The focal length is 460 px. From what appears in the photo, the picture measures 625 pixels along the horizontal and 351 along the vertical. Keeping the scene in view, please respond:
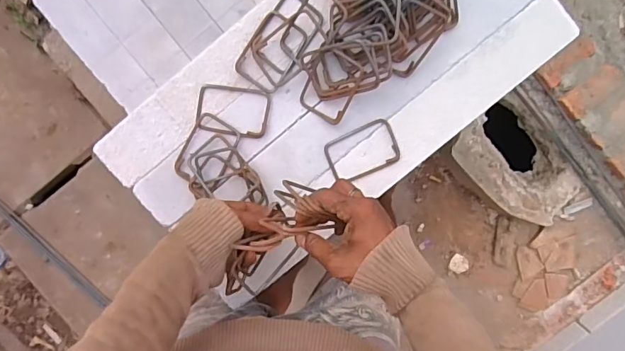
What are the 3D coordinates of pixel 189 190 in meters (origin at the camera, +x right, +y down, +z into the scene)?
(-0.163, 0.019, 0.607)

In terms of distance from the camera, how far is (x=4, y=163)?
4.611 feet

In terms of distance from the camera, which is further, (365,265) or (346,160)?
(346,160)

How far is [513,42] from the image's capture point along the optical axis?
0.590m

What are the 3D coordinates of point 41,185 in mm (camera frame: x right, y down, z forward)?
(-840, 30, 1423)

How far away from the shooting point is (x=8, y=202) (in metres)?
1.410

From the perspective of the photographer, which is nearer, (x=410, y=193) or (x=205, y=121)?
(x=205, y=121)

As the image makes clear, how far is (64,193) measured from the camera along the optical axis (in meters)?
1.438

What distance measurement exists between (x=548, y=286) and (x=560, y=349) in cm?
16.8

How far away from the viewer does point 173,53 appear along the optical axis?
0.785 metres

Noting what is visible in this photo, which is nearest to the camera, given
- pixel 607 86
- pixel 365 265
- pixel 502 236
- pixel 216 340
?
pixel 365 265

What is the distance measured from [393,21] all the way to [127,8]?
0.485 m

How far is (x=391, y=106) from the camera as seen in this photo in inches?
23.70

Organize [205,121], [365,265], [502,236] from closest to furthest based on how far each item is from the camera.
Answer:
[365,265]
[205,121]
[502,236]

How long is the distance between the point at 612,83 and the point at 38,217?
1671mm

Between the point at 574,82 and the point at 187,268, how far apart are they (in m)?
1.099

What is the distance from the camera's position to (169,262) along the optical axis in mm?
447

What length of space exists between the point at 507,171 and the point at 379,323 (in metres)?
0.785

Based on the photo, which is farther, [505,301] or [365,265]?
[505,301]

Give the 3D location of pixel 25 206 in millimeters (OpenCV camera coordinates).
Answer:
(-884, 95, 1416)

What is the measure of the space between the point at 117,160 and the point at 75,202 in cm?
97.7

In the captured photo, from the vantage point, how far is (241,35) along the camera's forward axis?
0.589 metres

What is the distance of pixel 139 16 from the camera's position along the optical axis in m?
0.775
